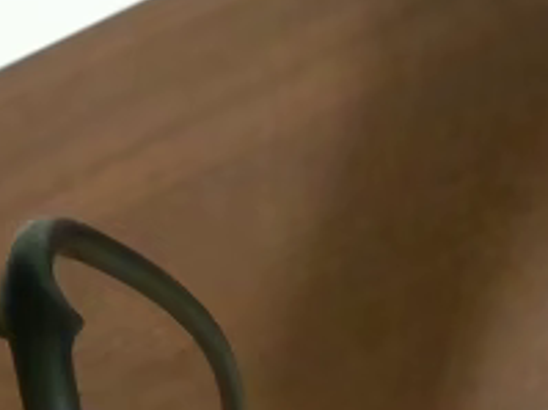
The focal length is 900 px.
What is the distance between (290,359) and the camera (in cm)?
56.0

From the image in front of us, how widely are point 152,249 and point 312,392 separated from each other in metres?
0.139

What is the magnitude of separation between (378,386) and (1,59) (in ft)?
1.154

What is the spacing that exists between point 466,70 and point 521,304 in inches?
6.78

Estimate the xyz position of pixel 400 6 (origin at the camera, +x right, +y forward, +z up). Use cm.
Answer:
(8.5, 68.3, 14.0)

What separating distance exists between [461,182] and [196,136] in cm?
17.6

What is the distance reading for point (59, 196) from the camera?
1.989ft

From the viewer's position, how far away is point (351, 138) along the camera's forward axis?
2.075 ft

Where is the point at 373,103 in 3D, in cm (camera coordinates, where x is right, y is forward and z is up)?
(6.3, 64.6, 6.8)

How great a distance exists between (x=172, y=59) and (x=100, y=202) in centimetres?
12.4

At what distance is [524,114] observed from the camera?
2.114 ft

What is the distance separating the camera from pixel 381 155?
628 mm

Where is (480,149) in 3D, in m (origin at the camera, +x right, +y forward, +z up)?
(0.130, 0.631, 0.035)

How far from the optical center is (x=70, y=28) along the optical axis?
26.01 inches

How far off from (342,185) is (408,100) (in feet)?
0.262

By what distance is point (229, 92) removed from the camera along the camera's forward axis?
0.648 m

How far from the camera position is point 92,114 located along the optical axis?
2.089 ft

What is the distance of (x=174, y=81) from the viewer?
25.63 inches
